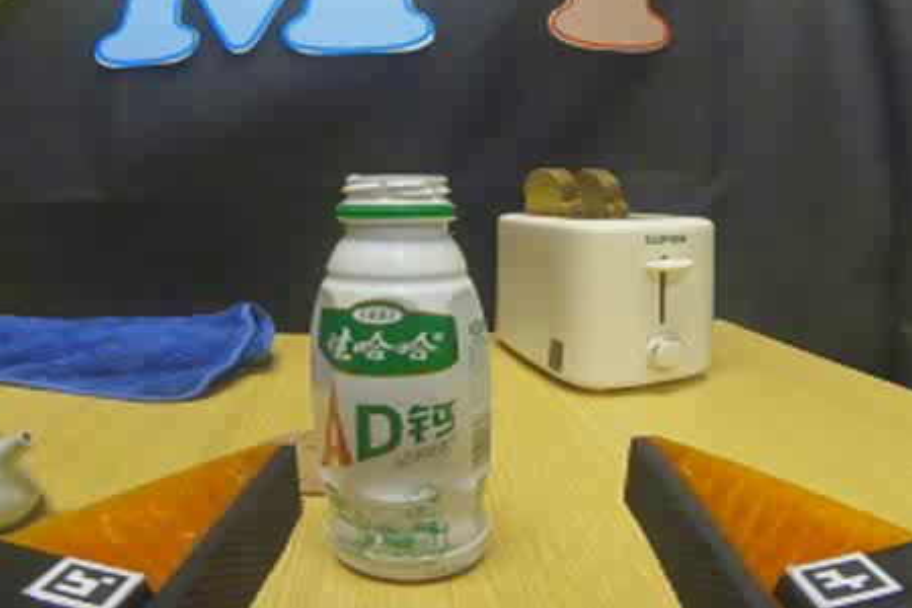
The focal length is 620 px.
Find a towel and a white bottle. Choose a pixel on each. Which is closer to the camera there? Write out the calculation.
Towel: at (82, 357), depth ≈ 40.0 cm
White bottle: at (396, 317), depth ≈ 19.1 cm
Comparison: 19.1 < 40.0
Closer to the camera: white bottle
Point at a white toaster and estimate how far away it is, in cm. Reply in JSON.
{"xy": [604, 307], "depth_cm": 41.6}
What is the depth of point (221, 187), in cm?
57.3
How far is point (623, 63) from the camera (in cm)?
60.3
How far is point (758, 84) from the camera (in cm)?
61.3
